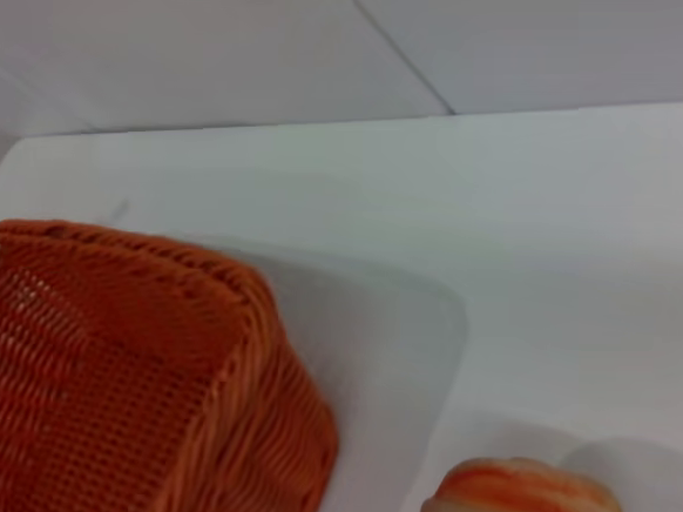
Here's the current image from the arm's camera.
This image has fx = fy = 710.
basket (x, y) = (x=120, y=379)
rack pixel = Not in the image.
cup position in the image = Cup not found.
